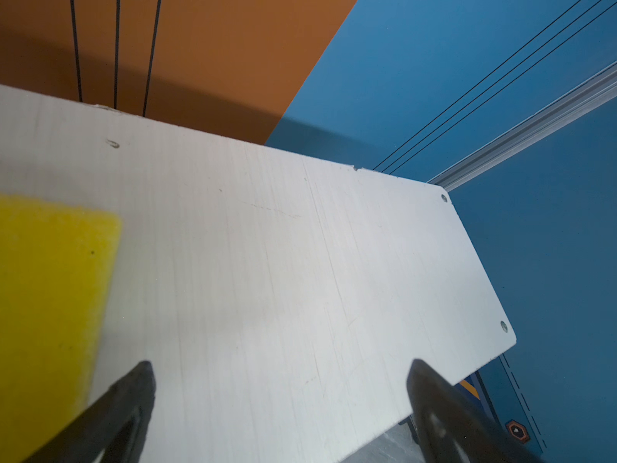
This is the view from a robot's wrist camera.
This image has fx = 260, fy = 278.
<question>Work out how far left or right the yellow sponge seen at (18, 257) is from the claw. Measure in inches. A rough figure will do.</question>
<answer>Left 4in.</answer>
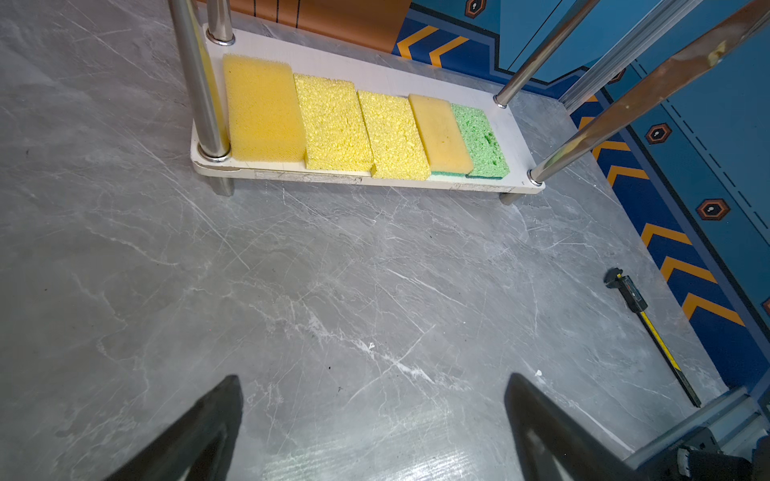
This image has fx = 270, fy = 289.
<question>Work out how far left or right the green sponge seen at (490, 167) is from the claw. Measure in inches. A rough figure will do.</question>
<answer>Right 7in.</answer>
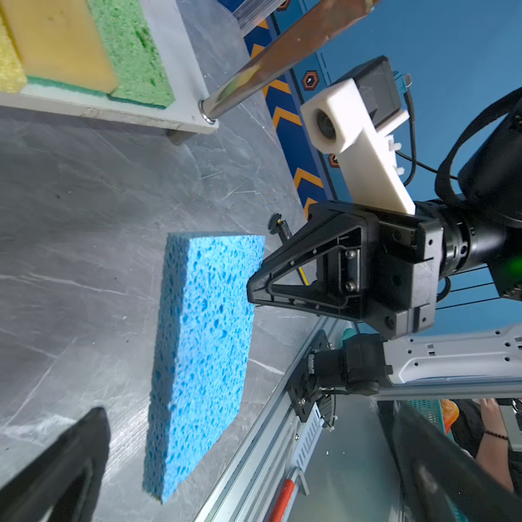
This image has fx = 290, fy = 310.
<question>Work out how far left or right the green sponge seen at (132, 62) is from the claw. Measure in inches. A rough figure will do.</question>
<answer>Left 4in.</answer>
